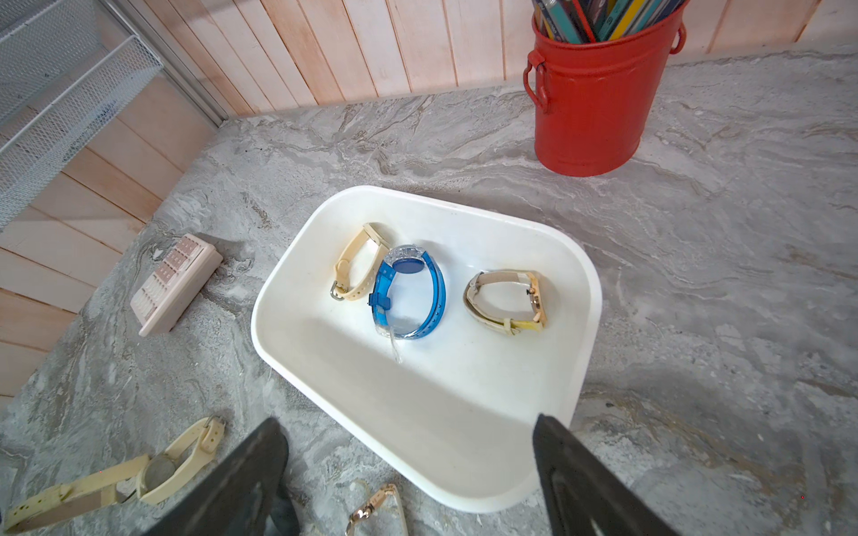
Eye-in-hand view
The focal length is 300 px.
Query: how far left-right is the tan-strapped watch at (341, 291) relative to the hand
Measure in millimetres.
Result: It's 74 millimetres left.
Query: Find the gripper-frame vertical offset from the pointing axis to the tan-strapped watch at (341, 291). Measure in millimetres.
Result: The gripper should go 72 millimetres down.
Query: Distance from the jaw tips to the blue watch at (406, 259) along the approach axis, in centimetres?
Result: Around 18.1 centimetres forward.
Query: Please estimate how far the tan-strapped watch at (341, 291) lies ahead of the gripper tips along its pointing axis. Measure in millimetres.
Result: 200 millimetres ahead.
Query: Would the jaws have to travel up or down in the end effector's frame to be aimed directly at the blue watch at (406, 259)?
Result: It's down.
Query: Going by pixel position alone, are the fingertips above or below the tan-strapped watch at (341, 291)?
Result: In the image, the fingertips are below the tan-strapped watch at (341, 291).
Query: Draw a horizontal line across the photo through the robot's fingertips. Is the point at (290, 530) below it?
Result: Yes.
